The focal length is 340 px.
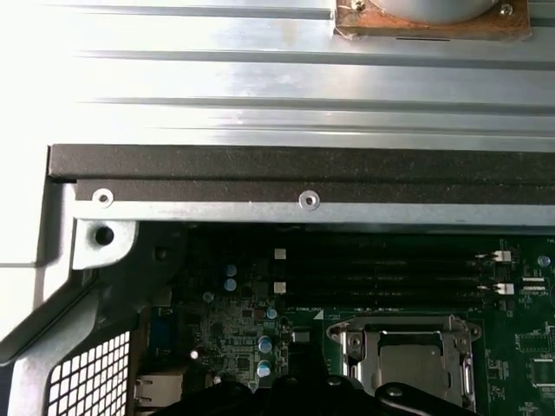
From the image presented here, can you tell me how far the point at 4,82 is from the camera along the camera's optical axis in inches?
10.33

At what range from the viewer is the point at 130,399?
182mm

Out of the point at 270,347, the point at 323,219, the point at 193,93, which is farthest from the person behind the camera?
the point at 193,93

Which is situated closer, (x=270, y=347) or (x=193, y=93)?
(x=270, y=347)

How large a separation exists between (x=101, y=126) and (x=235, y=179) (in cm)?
22.4

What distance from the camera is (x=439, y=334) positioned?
0.718 ft

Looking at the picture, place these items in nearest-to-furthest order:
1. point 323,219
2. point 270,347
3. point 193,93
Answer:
1. point 323,219
2. point 270,347
3. point 193,93

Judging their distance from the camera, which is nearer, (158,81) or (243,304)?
(243,304)

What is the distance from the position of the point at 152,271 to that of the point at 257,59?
19.9 cm

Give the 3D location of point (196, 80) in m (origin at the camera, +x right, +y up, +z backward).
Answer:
(-0.064, 0.104, -0.269)

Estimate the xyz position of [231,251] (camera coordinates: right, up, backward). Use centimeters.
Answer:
(-3.1, -2.6, -22.9)

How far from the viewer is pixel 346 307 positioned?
0.736ft

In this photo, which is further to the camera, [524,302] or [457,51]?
[457,51]

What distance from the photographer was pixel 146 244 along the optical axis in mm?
130

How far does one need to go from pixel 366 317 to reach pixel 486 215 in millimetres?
154

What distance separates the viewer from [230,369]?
218 millimetres

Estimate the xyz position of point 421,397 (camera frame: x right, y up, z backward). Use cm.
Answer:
(4.2, -5.4, -9.9)

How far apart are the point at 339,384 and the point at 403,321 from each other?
132mm

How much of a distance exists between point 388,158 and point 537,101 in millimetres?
271

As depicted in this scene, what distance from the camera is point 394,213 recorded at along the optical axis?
8.4 centimetres

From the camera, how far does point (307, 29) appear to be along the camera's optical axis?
276 millimetres

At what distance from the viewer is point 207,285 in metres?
0.225

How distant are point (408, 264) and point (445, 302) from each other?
0.034 metres
